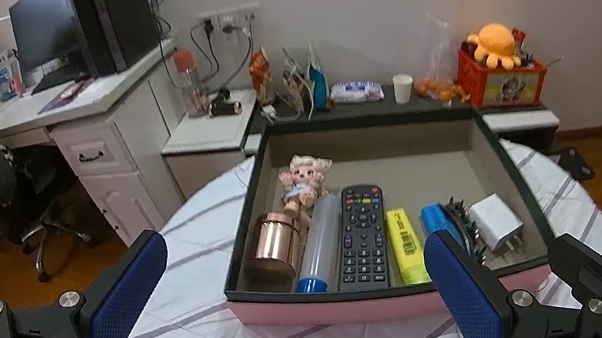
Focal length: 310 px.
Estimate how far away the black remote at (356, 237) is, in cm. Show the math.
Actual size ≈ 4.3 cm
Endpoints: (340, 238), (386, 236)
Size in pixels = √((386 − 340)² + (238 − 236)²) = 46 px
Depth = focal length × actual size / size in pixels = 310 × 4.3 / 46 = 29.0 cm
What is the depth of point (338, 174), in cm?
38.0
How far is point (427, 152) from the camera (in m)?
0.381
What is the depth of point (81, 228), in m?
1.338
